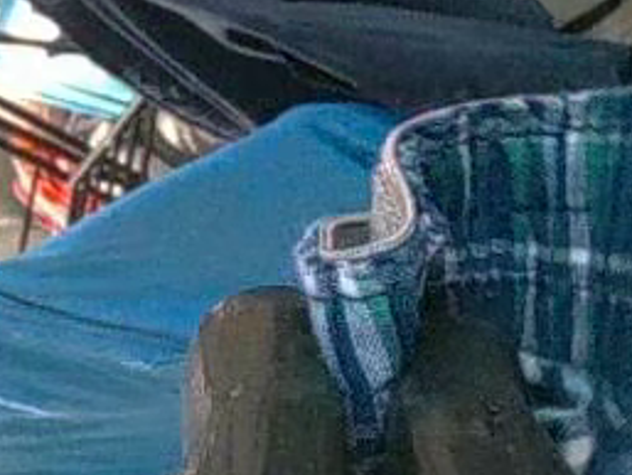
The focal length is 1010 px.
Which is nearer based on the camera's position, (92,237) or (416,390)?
(416,390)

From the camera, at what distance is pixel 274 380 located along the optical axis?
7.4 cm

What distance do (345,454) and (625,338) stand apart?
0.166ft

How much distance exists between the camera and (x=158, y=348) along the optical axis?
1.700ft

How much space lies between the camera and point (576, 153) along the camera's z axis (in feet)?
0.341

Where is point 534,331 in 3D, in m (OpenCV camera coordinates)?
(0.024, 0.010, 0.109)

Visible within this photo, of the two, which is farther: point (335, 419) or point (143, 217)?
point (143, 217)

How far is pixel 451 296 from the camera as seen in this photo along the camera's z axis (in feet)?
0.346

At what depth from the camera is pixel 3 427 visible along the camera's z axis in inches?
22.46

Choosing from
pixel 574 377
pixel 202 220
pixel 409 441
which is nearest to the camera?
pixel 409 441

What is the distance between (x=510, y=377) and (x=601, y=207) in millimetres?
35

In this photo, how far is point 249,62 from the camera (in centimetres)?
52.5

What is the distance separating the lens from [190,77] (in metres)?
0.536

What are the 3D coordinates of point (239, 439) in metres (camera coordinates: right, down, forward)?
(-0.006, 0.014, 0.069)

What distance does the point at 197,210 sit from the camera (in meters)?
0.492

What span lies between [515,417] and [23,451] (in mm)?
558
